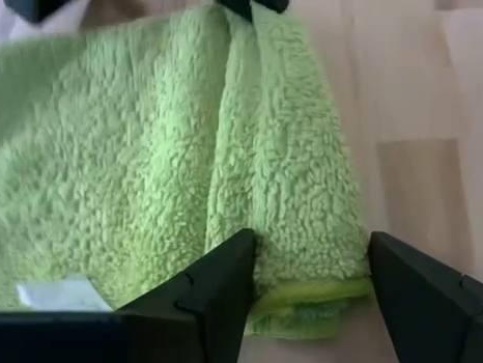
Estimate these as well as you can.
the green cloth near (157,141) lateral offset from jaws (millimetres; count left as positive) = 62
the white care tag near (69,295) lateral offset from jaws (millimetres; count left as positive) = 89
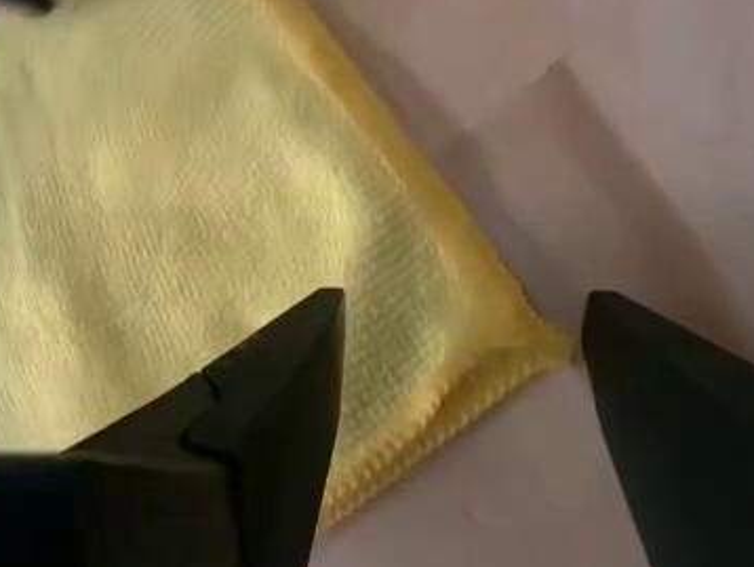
the yellow towel near (146,169) lateral offset from jaws (millimetres; count left as positive) = 69
